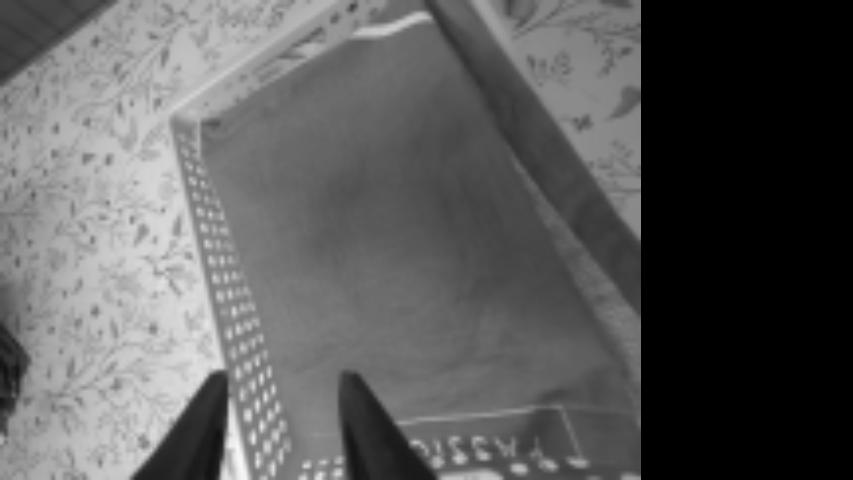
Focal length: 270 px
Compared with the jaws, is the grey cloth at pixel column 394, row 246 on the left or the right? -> right
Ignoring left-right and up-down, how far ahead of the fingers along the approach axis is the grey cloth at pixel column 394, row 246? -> 10 centimetres
